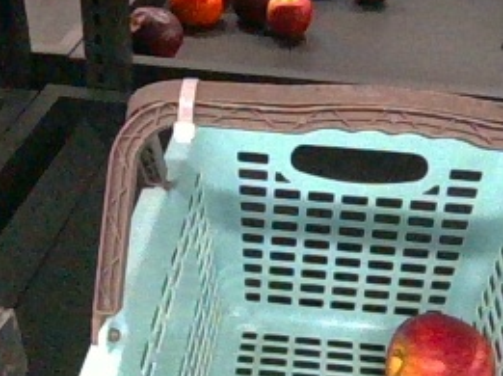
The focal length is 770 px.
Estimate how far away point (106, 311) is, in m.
0.385
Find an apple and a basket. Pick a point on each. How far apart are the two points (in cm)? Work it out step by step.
Apple: at (438, 365), depth ≈ 54.9 cm
Basket: at (224, 315), depth ≈ 65.8 cm
Offset across the image ≈ 15.8 cm
Depth offset = 65.8 − 54.9 = 10.9 cm
Straight-line distance = √(offset across the image² + depth offset²) = √(15.8² + 10.9²) = 19.2 cm
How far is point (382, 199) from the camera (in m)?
0.603
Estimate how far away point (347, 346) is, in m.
0.652
